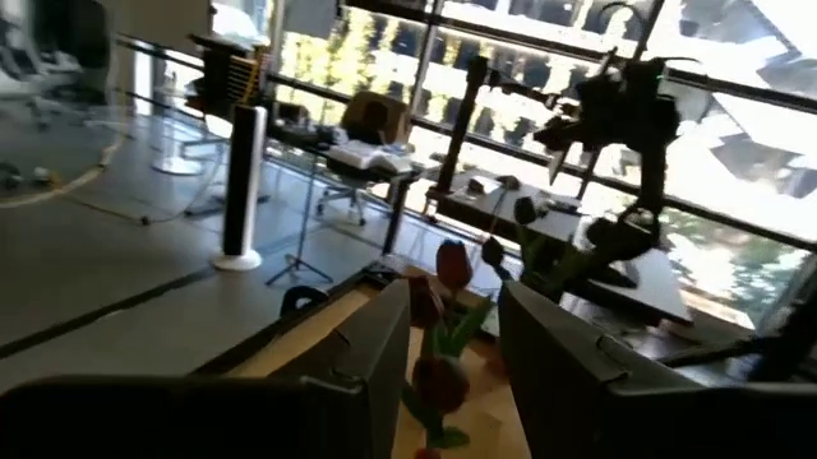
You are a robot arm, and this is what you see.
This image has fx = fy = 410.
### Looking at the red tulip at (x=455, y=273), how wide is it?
30mm

